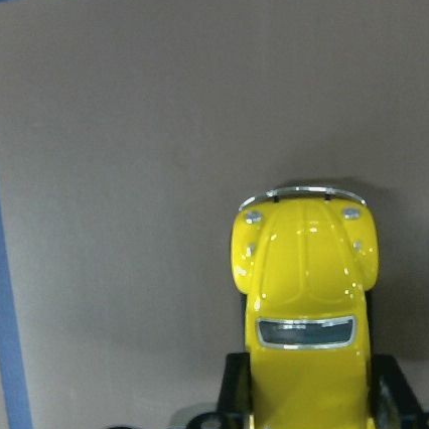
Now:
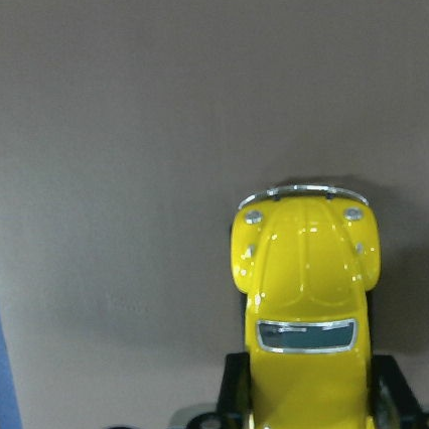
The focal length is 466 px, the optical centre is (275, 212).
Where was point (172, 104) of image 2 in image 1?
[197, 179]
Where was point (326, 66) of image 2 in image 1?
[343, 146]
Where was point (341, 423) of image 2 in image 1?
moved
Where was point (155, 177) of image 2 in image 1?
[179, 246]
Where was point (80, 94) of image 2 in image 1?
[110, 167]
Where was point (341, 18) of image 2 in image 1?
[358, 102]
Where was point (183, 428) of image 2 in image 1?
on the gripper
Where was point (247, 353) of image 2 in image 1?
on the gripper
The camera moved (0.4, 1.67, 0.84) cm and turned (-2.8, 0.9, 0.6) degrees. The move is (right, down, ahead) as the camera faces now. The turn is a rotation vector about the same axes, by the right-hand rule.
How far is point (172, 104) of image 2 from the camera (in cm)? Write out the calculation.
In image 1: (197, 179)
Lens distortion: small
Without the rotation = (197, 179) rotated by (2.8, -0.9, -0.6) degrees = (189, 157)
Parallax in y = 157 - 104 = 53 px
Pixels from centre = 157 - 212 = -55 px
Depth = (focal length * move down - pixels from centre * move ahead) / parallax = (466 * 1.67 - (-55) * 0.84) / 53 = (778.22 - (-46.2)) / 53 = 824.42 / 53 = 15.6 cm
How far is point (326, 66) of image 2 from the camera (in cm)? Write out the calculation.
In image 1: (343, 146)
Lens distortion: small
Without the rotation = (343, 146) rotated by (2.8, -0.9, -0.6) degrees = (335, 122)
Parallax in y = 122 - 66 = 56 px
Pixels from centre = 122 - 212 = -90 px
Depth = (focal length * move down - pixels from centre * move ahead) / parallax = (466 * 1.67 - (-90) * 0.84) / 56 = (778.22 - (-75.6)) / 56 = 853.82 / 56 = 15.2 cm
